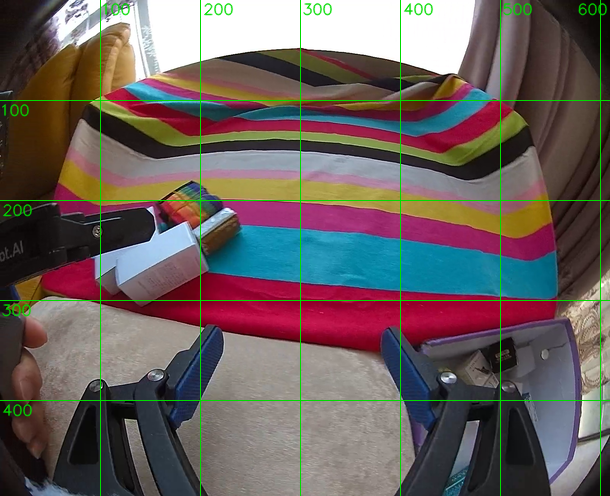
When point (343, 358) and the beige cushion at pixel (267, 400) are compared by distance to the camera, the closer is the beige cushion at pixel (267, 400).
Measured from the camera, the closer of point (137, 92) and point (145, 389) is point (145, 389).
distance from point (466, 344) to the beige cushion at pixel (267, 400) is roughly 20.2 centimeters
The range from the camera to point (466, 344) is 18.6 centimeters.
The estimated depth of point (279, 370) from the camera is 13.5 centimeters.
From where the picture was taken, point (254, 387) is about 11.9 centimeters away.
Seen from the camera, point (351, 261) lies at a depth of 22.4 centimeters.
